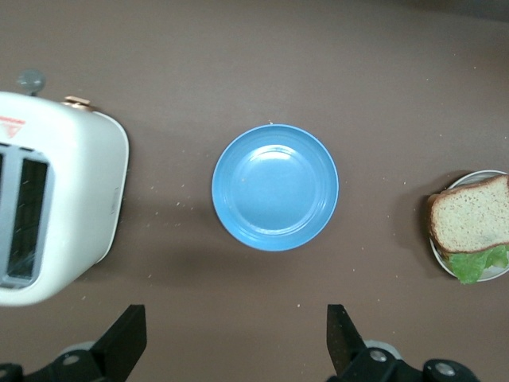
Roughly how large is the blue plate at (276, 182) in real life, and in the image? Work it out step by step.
Physical size: about 19.7 cm
Edges: (275, 124), (275, 250)
Apparent size = 250 - 124 = 126 px
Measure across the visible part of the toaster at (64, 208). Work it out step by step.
Physical size: about 20.6 cm
Edges: (64, 102), (64, 287)
Apparent size = 287 - 102 = 185 px
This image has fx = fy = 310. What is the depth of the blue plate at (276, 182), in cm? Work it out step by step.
Depth = focal length * physical size / apparent size = 310 * 19.7 / 126 = 48.5 cm
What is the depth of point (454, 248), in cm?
49.9
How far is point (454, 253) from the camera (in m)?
0.505
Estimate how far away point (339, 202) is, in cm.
51.9
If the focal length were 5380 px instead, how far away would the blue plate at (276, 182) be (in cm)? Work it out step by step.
Depth = focal length * physical size / apparent size = 5380 * 19.7 / 126 = 841.2 cm
